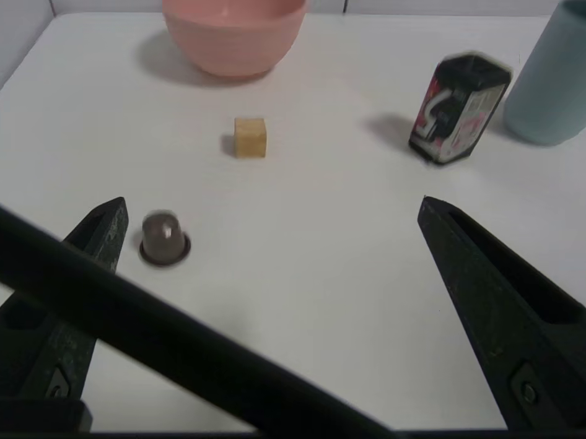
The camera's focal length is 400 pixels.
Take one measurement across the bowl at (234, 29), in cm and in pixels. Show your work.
Real size ~ 12.1 cm
Edge pixels: (171, 35), (296, 35)
Size in pixels = 296 - 171 = 125 px
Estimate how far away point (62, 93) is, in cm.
40.9
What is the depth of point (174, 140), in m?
0.357
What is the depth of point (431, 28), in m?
0.518
